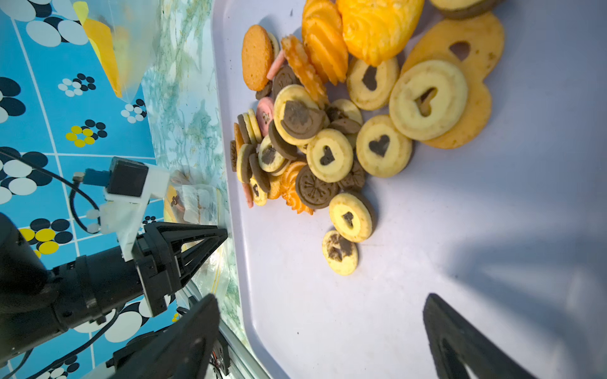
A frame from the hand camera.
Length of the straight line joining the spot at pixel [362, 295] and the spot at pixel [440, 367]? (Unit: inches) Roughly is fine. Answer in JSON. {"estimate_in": 3}
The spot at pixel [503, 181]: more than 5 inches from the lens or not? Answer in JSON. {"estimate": false}
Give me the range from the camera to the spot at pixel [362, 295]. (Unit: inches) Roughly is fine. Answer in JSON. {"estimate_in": 6}
